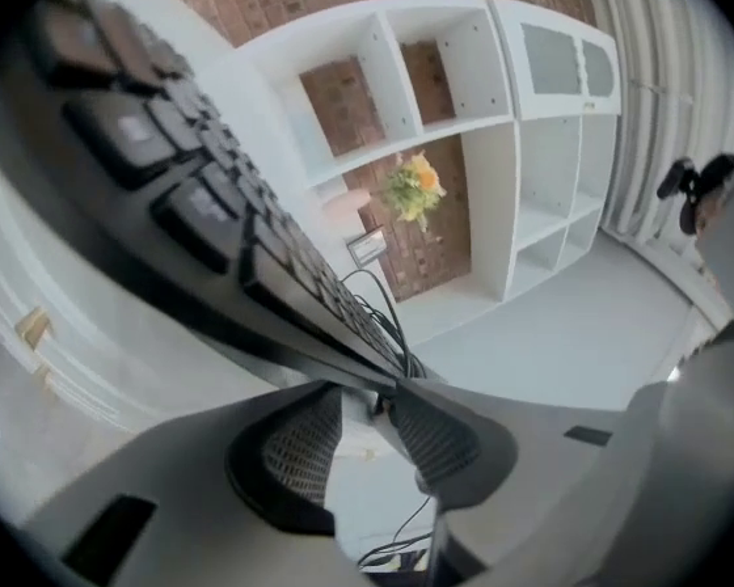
In this image, the depth of the spot at pixel column 454, row 215 is roughly 77.7 cm.
From where the picture was taken, the spot at pixel column 437, row 114 is about 49.1 cm away.
Of the two, the spot at pixel column 214, row 371 and the spot at pixel column 420, row 252, the farther is the spot at pixel column 420, row 252.
Measured in 3D, the distance from the spot at pixel column 454, row 215 to the spot at pixel column 214, row 371 is 91.0 cm.
The distance of the spot at pixel column 455, row 190 from the spot at pixel column 420, row 252 is about 30.9 cm.
The distance between the camera and the spot at pixel column 337, row 254 comes out to 46.4 cm.
How much farther the spot at pixel column 506, row 362 is than the spot at pixel column 455, row 190 from the camera: 16.1 cm.
